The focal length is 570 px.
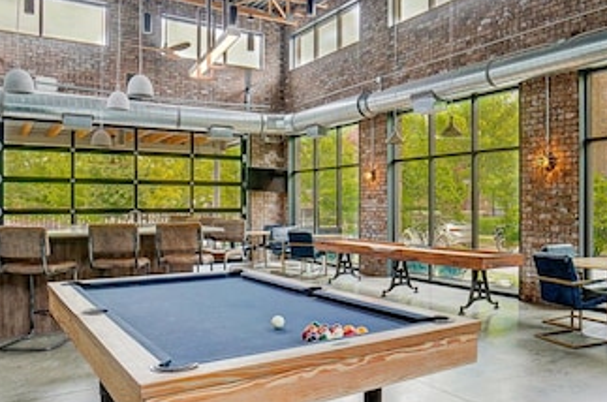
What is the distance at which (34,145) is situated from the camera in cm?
1255

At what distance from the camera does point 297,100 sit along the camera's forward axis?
44.8ft

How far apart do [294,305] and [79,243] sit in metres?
4.39

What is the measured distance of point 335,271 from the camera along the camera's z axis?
1124 cm

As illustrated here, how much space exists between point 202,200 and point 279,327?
11391 millimetres

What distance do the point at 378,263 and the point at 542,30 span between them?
522 cm

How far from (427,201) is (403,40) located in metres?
2.93

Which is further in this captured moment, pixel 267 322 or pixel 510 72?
pixel 510 72

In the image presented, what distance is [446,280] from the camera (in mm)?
9401

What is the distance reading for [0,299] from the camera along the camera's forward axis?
6.31 meters

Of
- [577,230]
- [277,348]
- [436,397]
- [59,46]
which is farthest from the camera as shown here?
[59,46]

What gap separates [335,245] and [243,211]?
5145 mm

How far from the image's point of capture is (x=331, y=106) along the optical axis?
1094 cm

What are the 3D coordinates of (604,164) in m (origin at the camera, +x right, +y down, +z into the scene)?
(3.85, -0.47, 6.78)

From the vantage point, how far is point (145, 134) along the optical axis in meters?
13.1

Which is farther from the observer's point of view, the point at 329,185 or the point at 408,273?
the point at 329,185

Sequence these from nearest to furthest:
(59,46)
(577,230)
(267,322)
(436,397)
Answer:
(267,322) → (436,397) → (577,230) → (59,46)

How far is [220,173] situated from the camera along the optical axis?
13.9m

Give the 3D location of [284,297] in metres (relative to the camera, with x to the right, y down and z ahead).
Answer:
(-0.09, 0.56, 3.32)

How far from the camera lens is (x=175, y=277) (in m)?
4.24

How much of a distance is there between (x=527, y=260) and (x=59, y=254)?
5782 mm

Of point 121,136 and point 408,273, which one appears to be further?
point 121,136

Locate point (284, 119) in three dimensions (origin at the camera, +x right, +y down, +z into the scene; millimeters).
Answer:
(-336, -1728, 12242)
